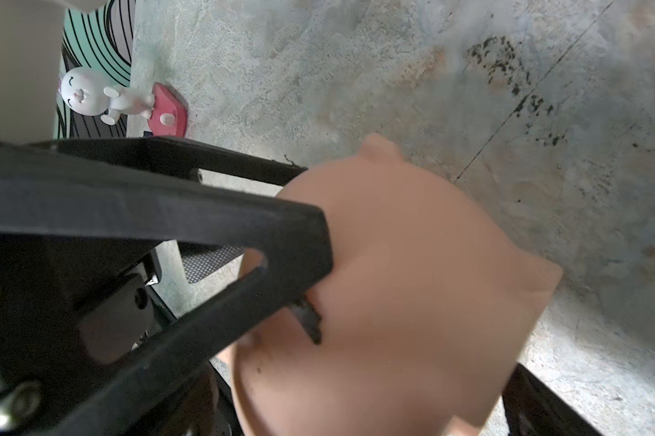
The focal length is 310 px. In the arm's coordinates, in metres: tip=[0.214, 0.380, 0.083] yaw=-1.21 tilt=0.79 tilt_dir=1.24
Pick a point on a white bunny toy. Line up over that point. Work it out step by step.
White bunny toy: at (95, 96)
Going straight down, the gripper lands at: (448, 314)
Gap right in the picture ~ -0.332 m
Gap up in the picture ~ 0.153 m
Picture right, in the arm's axes = (cos(yaw), sin(yaw)) = (cos(-1.21), sin(-1.21)) = (0.353, -0.936)
Picture up, in the arm's axes = (-sin(yaw), cos(yaw)) = (0.936, 0.353)
Move = gap right * picture right + gap up * picture up = -0.332 * (0.353, -0.936) + 0.153 * (0.936, 0.353) = (0.026, 0.365) m
Target = tip + move = (0.214, 0.380) + (0.026, 0.365) = (0.240, 0.745) m
Distance to move = sqrt(0.026**2 + 0.365**2) = 0.366 m
Lined up to begin with (within 0.02 m)? 0.366 >= 0.02, so no
